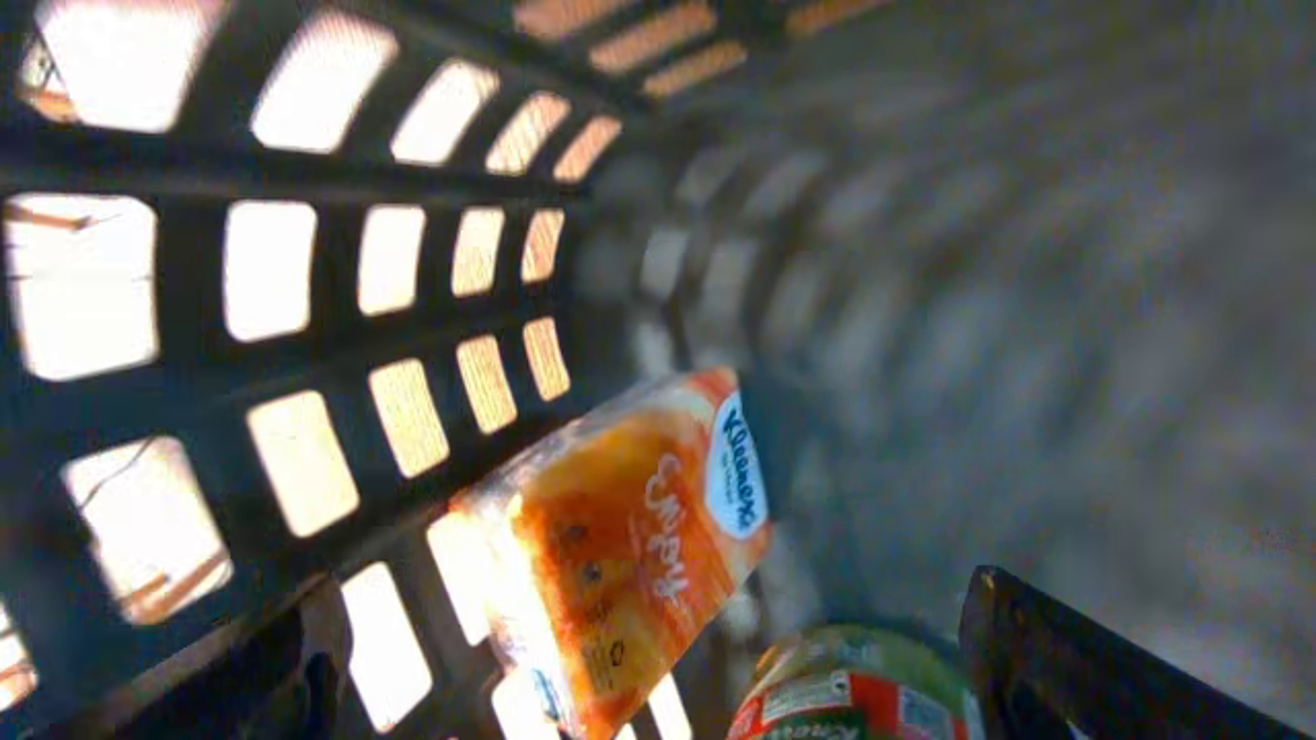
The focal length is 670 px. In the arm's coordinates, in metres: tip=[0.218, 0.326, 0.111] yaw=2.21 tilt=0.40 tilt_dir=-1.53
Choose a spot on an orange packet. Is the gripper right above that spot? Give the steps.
Orange packet: at (626, 545)
Going straight down, the gripper lands at: (760, 442)
Gap right in the picture ≈ -0.016 m
Gap up in the picture ≈ -0.007 m
Picture right, in the arm's axes = (cos(yaw), sin(yaw)) = (cos(2.21), sin(2.21)) = (-0.597, 0.803)
Picture up, in the arm's axes = (-sin(yaw), cos(yaw)) = (-0.803, -0.597)
Move = gap right × picture right + gap up × picture up = -0.016 × (-0.597, 0.803) + (-0.007) × (-0.803, -0.597) = (0.015, -0.009) m
Goal = tip + move = (0.218, 0.326) + (0.015, -0.009) = (0.233, 0.317) m
Length of the move = √(0.015² + (-0.009)²) = 0.017 m
Lined up (within 0.02 m)? 0.017 < 0.02, so yes
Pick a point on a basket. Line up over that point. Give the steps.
Basket: at (412, 268)
Going straight down, the gripper lands at: (760, 442)
Gap right in the picture ≈ -0.055 m
Gap up in the picture ≈ 0.045 m
Picture right, in the arm's axes = (cos(yaw), sin(yaw)) = (cos(2.21), sin(2.21)) = (-0.597, 0.803)
Picture up, in the arm's axes = (-sin(yaw), cos(yaw)) = (-0.803, -0.597)
Move = gap right × picture right + gap up × picture up = -0.055 × (-0.597, 0.803) + 0.045 × (-0.803, -0.597) = (-0.003, -0.071) m
Goal = tip + move = (0.218, 0.326) + (-0.003, -0.071) = (0.215, 0.255) m
Length of the move = √((-0.003)² + (-0.071)²) = 0.071 m
Lined up before the move (within 0.02 m)? 0.071 ≥ 0.02, so no
